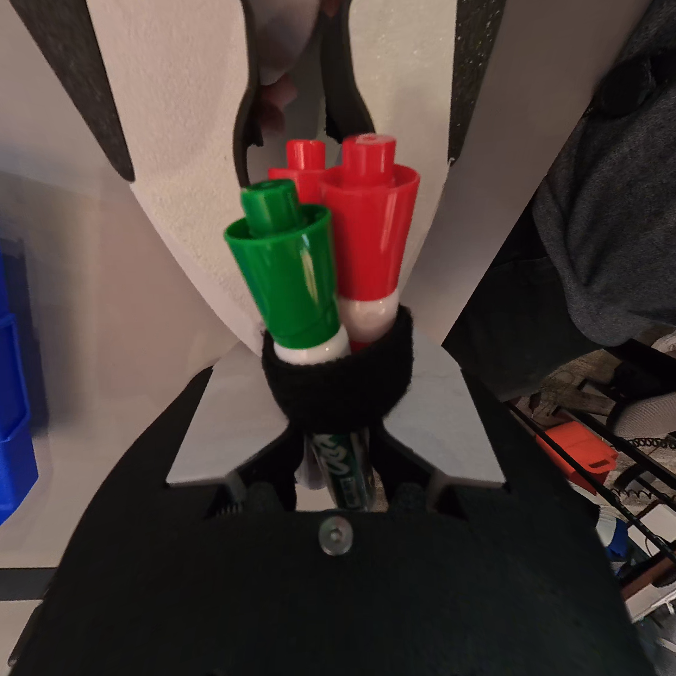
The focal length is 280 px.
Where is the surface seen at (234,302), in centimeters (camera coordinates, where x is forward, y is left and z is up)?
(7.6, 2.8, 0.9)

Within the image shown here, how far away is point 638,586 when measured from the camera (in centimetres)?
123.6

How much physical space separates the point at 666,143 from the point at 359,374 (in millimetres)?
284

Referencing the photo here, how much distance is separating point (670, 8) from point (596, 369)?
198.0 cm

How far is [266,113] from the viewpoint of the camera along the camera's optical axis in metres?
0.124

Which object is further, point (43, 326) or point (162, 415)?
point (43, 326)

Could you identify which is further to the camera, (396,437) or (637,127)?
(637,127)

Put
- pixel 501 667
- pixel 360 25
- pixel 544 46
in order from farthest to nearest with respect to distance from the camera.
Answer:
1. pixel 544 46
2. pixel 360 25
3. pixel 501 667

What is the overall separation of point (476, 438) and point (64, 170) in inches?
9.44

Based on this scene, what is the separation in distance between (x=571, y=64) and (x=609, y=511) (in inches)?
77.69

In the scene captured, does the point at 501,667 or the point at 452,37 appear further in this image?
the point at 452,37

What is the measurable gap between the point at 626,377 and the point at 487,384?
187.2 centimetres

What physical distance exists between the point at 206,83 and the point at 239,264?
0.130 feet

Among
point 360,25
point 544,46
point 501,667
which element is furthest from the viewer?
point 544,46

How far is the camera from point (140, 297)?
0.201 meters

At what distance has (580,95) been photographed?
0.207 metres

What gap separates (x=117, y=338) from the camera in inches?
8.27

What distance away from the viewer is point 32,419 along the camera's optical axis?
0.224 metres

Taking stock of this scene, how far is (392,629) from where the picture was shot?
4.0 centimetres

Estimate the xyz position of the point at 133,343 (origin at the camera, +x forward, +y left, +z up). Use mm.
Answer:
(215, 155, -4)

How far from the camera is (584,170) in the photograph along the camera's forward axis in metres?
0.241

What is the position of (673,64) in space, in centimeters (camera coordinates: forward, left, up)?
(17.5, -20.7, 16.9)

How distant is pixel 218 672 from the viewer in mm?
37
